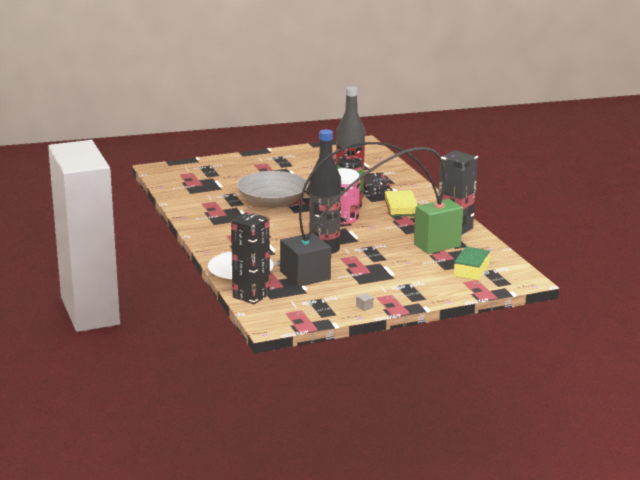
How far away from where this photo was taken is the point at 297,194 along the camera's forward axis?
3.283m

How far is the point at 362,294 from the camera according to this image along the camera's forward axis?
2818mm

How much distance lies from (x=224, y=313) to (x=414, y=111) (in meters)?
2.391

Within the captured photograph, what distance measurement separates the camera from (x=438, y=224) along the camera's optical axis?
3055 millimetres

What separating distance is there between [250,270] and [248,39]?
11.758 ft

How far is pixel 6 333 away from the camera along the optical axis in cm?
442.7

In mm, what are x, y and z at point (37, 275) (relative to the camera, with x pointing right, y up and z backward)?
(-1078, -135, -4841)

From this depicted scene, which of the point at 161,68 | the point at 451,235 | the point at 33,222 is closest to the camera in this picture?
the point at 451,235

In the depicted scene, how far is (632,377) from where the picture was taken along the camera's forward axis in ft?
13.776

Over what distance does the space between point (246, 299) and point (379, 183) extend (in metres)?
0.724

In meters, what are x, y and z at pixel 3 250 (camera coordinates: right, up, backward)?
(-1.257, -0.042, -5.041)

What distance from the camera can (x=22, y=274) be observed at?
484.8cm

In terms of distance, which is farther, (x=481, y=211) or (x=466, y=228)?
(x=481, y=211)

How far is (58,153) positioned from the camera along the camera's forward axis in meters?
4.346

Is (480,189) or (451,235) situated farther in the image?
(480,189)

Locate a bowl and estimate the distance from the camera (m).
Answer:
[272,188], 3.413 m

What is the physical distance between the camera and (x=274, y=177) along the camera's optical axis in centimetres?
342.4

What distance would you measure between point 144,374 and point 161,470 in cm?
55.3
